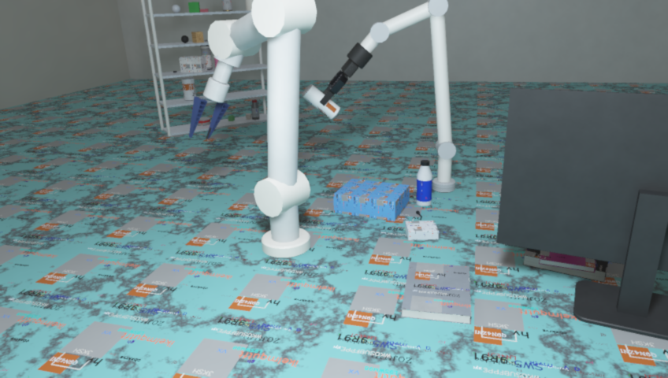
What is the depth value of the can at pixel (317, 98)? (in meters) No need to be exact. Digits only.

1.7

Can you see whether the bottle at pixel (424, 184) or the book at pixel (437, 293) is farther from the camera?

bottle

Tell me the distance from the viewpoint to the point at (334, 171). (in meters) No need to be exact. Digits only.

2.0

